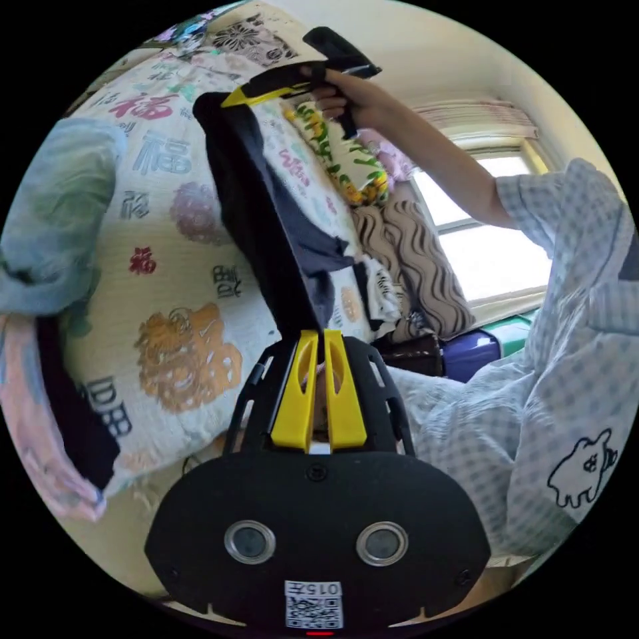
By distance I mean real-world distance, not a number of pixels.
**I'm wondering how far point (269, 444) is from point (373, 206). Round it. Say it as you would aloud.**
one hundred forty-three centimetres

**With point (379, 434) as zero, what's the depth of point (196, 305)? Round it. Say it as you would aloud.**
twenty centimetres

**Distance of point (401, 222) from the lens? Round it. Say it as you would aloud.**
one hundred six centimetres

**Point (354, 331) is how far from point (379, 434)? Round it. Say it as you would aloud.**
seventy-one centimetres

